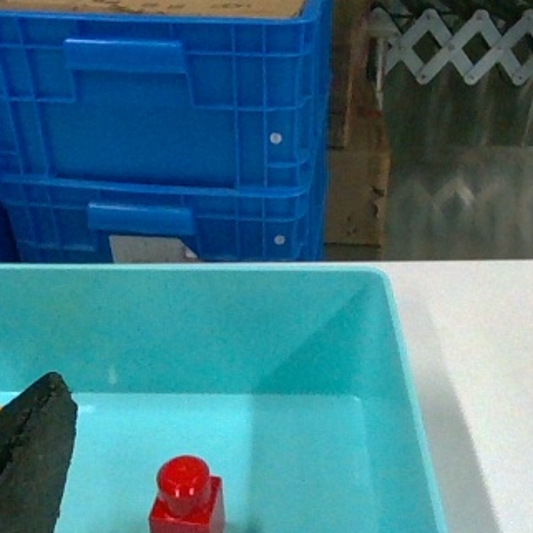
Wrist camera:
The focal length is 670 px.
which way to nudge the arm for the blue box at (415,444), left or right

right

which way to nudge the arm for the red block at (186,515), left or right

left

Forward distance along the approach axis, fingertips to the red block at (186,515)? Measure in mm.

139 mm

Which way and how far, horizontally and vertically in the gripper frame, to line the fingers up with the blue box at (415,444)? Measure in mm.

right by 43 mm, down by 153 mm

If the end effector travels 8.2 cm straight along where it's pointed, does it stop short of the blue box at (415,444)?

yes

